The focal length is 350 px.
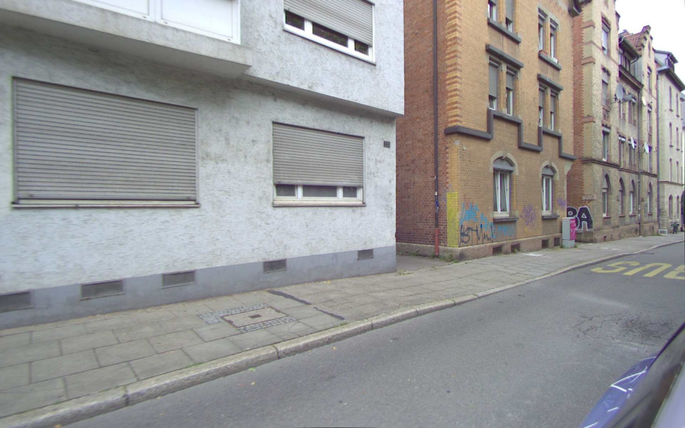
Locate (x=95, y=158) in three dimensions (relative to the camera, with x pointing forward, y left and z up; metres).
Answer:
(4.90, 3.36, 0.68)

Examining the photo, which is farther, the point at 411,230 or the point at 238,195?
the point at 411,230

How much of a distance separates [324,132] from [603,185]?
2009cm

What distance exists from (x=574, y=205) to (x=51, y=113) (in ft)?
76.6

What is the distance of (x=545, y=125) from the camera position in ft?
51.0

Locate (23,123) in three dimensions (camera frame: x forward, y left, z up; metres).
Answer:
(4.41, 3.92, 1.04)

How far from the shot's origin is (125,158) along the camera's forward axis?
5129 millimetres

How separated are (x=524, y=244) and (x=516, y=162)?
307 centimetres

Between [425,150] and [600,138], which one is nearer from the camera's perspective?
[425,150]

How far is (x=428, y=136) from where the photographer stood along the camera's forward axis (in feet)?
38.7

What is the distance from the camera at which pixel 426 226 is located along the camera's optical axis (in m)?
11.9

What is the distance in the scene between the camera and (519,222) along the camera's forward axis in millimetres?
13578

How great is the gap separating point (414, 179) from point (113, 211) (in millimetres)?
9387

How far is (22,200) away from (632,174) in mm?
32553

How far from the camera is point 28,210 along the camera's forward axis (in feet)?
14.5

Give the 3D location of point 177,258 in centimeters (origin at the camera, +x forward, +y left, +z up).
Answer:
(558, 252, -74)

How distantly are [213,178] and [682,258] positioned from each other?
15.8 m

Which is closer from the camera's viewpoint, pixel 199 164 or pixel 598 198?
pixel 199 164

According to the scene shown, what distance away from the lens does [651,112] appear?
91.0ft

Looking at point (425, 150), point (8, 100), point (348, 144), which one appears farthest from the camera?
point (425, 150)

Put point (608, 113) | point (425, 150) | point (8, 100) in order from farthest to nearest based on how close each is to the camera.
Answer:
point (608, 113) → point (425, 150) → point (8, 100)

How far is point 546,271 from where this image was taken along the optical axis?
9.42 m

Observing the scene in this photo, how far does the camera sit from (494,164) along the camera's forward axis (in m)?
12.3
